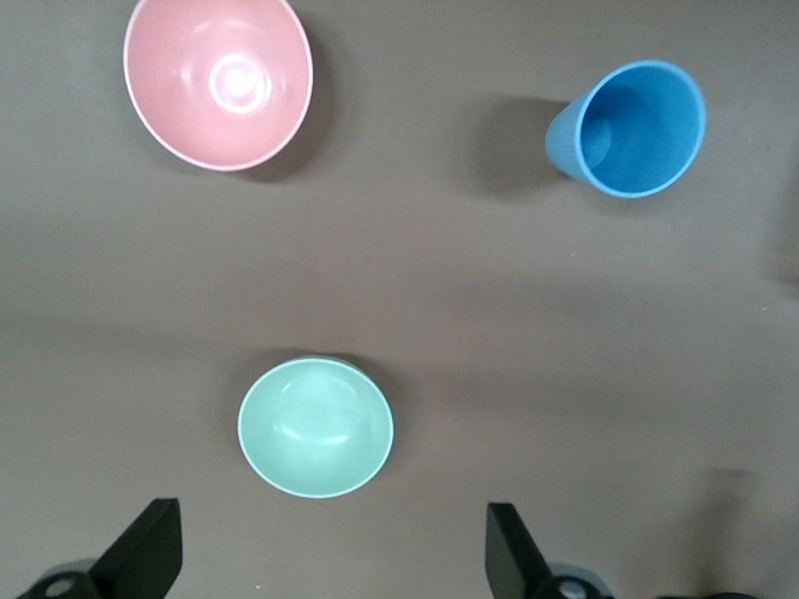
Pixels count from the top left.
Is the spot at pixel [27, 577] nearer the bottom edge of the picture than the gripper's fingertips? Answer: yes
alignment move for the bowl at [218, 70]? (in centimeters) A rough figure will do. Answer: 11 centimetres left, 23 centimetres up
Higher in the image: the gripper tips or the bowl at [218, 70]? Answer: the bowl at [218, 70]
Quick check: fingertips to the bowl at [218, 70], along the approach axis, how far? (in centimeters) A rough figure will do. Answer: 27 centimetres
